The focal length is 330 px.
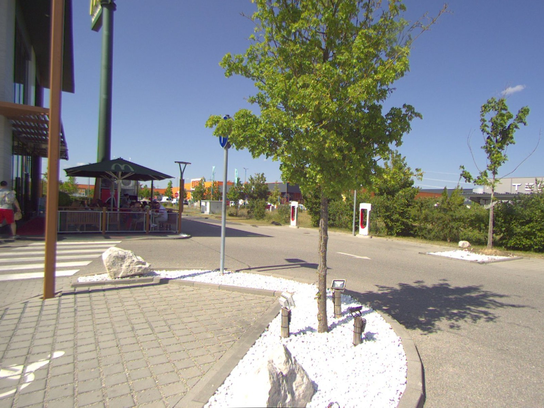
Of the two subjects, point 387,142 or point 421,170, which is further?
point 387,142

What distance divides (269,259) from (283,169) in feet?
16.4

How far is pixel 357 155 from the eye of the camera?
382 cm

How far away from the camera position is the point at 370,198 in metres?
21.8

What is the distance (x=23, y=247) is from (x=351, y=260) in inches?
348

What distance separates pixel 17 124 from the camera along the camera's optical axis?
520 inches

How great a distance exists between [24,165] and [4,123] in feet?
26.3

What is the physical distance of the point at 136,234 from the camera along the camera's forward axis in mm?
12590

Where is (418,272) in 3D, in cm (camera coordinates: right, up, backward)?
(343, -154, -781)

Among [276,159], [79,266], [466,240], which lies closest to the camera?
[276,159]

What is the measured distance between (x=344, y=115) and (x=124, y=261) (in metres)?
4.80

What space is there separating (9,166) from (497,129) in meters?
20.2

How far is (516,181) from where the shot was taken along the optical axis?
6647cm

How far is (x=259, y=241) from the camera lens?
1283 cm

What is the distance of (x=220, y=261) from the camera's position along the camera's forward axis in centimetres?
770

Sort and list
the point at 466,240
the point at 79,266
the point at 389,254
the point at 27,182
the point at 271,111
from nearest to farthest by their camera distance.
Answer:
the point at 271,111 < the point at 79,266 < the point at 389,254 < the point at 466,240 < the point at 27,182

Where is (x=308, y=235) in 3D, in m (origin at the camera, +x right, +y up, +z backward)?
(1.83, -1.53, -16.66)

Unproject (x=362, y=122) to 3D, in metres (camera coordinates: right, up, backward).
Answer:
(1.12, 0.97, -4.15)

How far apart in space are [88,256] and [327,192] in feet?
22.8

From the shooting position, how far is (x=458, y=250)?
12.8m

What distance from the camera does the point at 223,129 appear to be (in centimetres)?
381

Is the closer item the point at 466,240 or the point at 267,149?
the point at 267,149

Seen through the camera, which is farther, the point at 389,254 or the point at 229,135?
the point at 389,254
